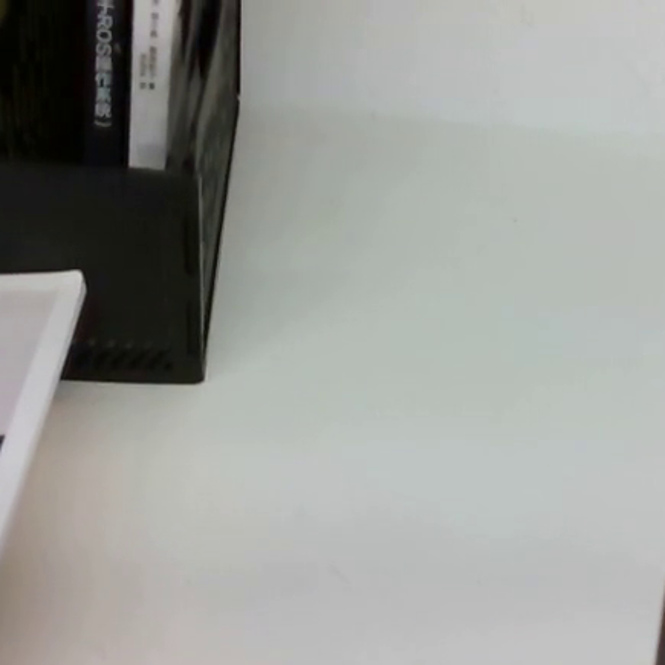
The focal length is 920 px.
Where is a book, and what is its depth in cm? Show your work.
Location: (110, 26)
Edges: (86, 82), (129, 83)
Apparent size = √((129 − 86)² + (83 − 82)²) = 43 px
Real size ≈ 1.6 cm
Depth = focal length × real size ÷ apparent size = 920 × 1.6 ÷ 43 = 34.2 cm
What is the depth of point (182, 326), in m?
0.350
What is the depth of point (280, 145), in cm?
52.6
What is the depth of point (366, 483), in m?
0.343
